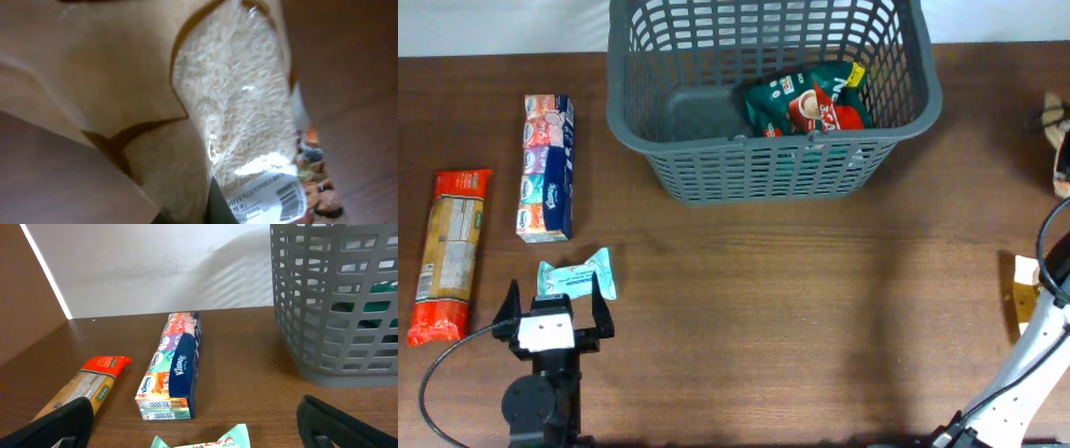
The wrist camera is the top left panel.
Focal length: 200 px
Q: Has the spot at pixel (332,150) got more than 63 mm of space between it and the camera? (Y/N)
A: Y
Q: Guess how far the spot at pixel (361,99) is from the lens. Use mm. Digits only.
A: 135
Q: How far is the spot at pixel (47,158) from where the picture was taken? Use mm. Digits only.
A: 124
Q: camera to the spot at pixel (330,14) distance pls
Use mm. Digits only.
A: 120
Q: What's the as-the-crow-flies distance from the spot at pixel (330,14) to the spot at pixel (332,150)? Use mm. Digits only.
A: 91
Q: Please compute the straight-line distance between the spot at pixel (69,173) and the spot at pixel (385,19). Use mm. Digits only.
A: 220
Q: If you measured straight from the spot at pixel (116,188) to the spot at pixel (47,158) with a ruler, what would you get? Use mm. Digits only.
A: 46
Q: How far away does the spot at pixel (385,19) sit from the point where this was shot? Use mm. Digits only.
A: 124
